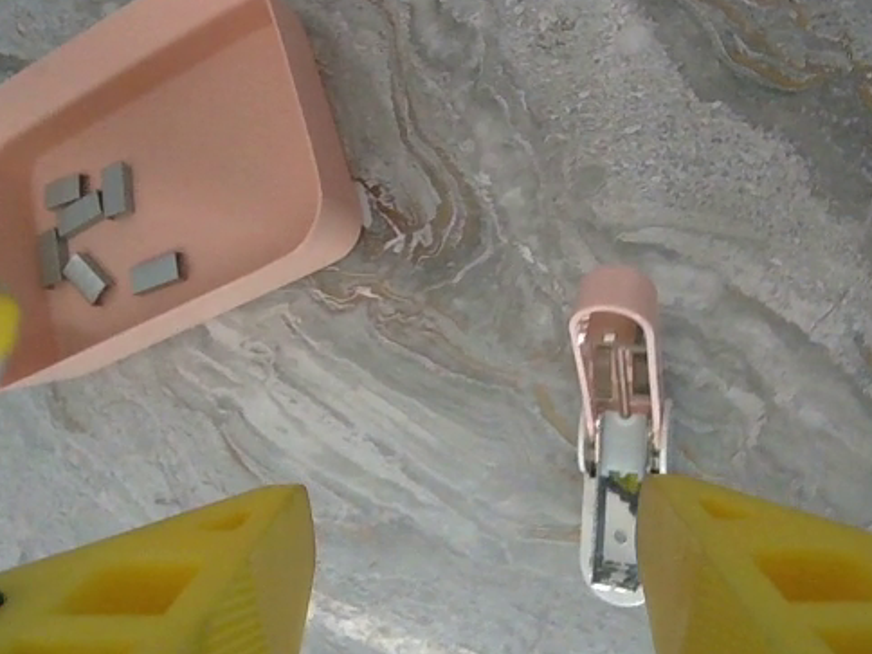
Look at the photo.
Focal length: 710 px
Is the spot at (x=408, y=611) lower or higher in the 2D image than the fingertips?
lower
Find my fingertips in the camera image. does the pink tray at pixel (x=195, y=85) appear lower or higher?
higher
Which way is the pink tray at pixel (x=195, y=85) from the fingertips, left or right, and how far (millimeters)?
left by 126 mm
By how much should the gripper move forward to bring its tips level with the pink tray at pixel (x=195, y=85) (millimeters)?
257 mm
